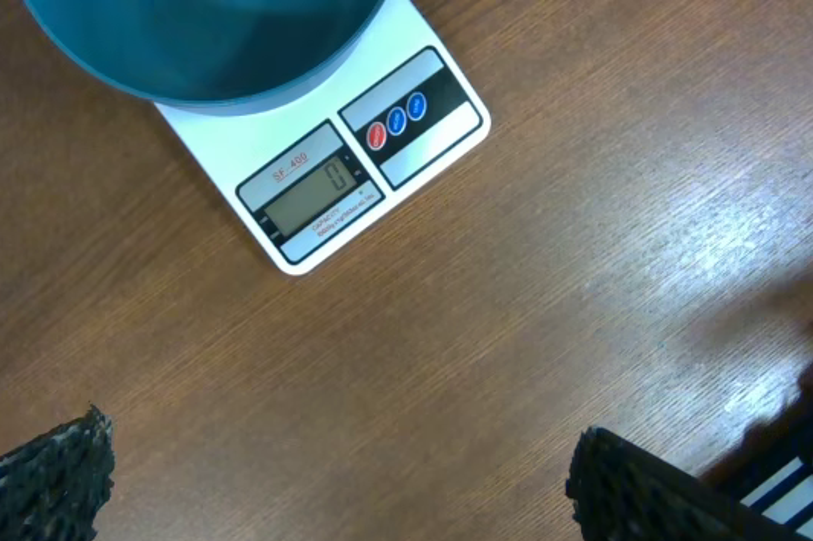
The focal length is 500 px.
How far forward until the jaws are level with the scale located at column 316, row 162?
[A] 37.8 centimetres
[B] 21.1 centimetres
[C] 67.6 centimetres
B
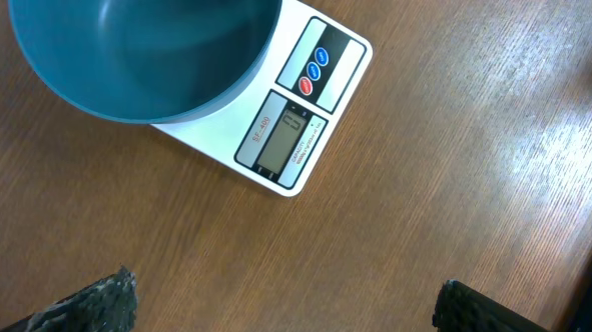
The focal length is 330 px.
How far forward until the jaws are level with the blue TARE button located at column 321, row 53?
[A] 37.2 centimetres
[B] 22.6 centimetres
B
